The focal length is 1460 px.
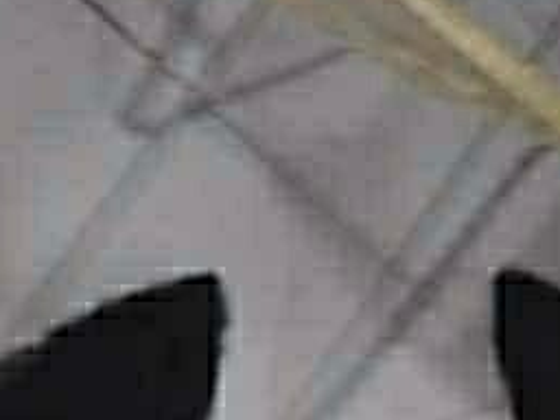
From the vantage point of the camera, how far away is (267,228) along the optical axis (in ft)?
3.896

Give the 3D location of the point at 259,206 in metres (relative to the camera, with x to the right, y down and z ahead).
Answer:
(-0.017, -0.003, 1.180)

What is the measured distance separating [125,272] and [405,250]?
0.845 feet

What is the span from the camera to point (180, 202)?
3.764 feet

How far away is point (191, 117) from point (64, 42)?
116 millimetres

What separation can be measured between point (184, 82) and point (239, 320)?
7.95 inches

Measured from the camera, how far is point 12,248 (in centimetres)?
108.9

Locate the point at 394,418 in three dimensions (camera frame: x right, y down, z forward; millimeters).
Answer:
(101, 184, 1269)

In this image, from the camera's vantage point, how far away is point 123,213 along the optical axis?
112.6cm

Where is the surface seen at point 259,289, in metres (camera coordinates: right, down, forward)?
(-0.017, 0.065, 1.191)

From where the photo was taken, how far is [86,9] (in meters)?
1.091

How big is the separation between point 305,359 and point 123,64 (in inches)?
11.61

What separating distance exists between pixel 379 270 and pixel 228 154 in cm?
17.9

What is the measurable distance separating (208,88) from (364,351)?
0.272 meters

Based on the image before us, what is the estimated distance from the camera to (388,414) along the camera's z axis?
1.267m

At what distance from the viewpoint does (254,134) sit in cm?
116.9

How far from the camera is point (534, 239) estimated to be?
131.6 centimetres

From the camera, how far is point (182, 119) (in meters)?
1.139
